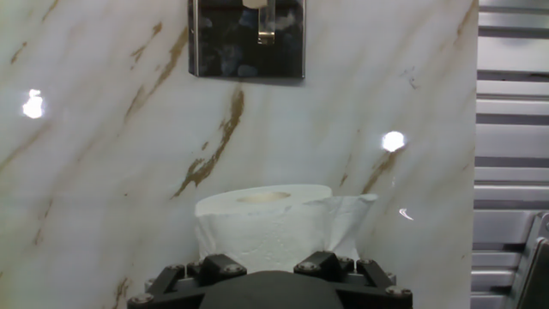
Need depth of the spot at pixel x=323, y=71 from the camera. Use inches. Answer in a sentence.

From where the picture was taken, the spot at pixel x=323, y=71 is about 13.7 inches away.

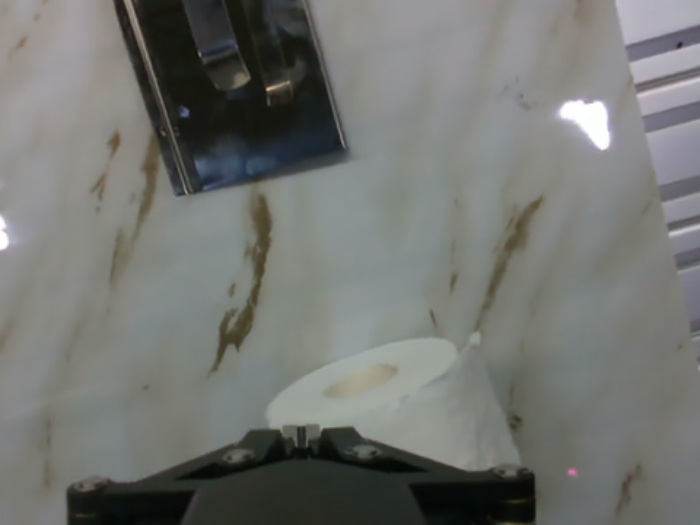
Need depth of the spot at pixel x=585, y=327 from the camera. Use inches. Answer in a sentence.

From where the picture was taken, the spot at pixel x=585, y=327 is about 15.2 inches away.

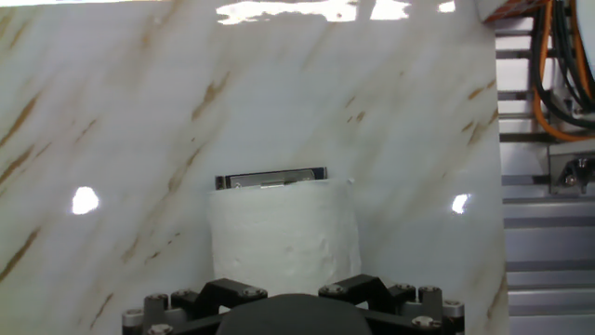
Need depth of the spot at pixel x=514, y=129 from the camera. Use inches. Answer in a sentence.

From where the picture was taken, the spot at pixel x=514, y=129 is about 15.5 inches away.

